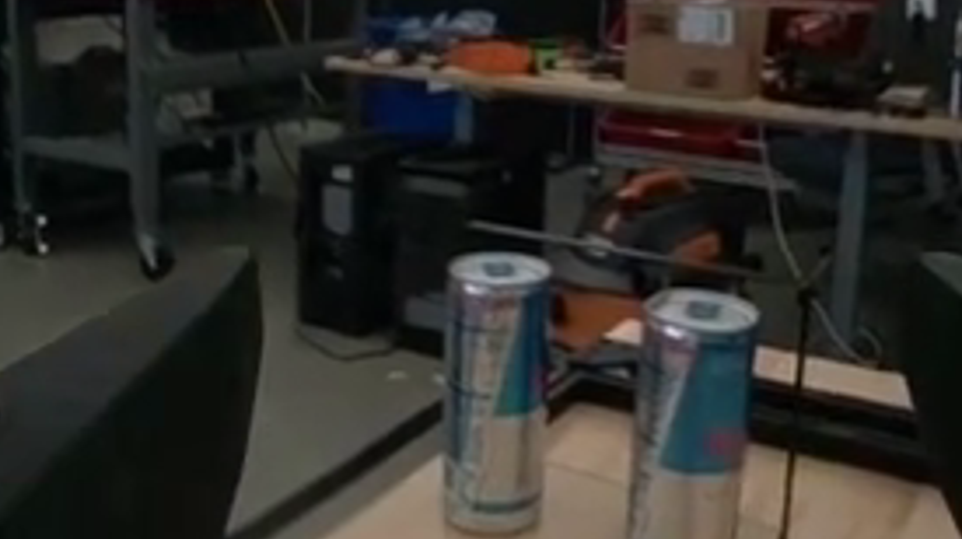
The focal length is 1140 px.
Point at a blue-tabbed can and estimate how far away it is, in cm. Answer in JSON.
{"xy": [697, 327], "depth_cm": 51.1}
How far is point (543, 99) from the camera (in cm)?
348.1
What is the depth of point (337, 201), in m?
3.311
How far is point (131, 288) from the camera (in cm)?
356.7
